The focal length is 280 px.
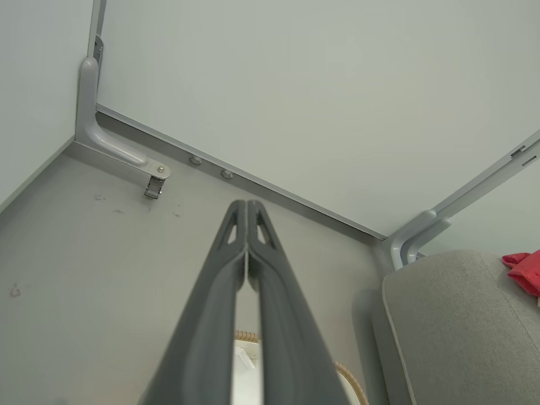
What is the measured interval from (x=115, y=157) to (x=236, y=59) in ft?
1.09

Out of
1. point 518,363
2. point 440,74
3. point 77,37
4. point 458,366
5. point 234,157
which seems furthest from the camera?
point 234,157

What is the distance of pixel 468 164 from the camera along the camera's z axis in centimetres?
74.0

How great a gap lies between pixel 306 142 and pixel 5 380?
705mm

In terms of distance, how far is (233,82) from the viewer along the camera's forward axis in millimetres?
586

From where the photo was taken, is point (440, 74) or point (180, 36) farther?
point (440, 74)

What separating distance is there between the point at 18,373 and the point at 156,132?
543 millimetres

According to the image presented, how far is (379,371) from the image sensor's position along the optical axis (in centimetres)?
66.8

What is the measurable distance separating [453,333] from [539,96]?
0.54 metres

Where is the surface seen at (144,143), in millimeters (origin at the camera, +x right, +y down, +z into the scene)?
(-351, -166, 730)

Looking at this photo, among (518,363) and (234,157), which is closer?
(518,363)

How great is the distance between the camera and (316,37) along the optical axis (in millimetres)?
528

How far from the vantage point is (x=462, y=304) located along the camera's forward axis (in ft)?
1.73

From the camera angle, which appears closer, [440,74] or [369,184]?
[440,74]

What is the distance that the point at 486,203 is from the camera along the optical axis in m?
0.83

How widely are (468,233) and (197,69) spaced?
93.5 cm

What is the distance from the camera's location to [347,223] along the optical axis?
2.938ft

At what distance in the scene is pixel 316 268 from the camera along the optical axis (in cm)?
78.3

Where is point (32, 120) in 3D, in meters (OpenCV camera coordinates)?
(-0.352, -0.122, 0.357)

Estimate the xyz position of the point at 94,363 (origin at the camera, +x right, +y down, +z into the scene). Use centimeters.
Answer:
(-26.8, 24.9, 38.9)

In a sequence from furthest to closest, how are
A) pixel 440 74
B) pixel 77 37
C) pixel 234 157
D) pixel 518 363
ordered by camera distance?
pixel 234 157 > pixel 440 74 > pixel 518 363 > pixel 77 37

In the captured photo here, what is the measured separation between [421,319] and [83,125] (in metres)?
0.78

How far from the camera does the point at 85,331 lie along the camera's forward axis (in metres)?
0.41
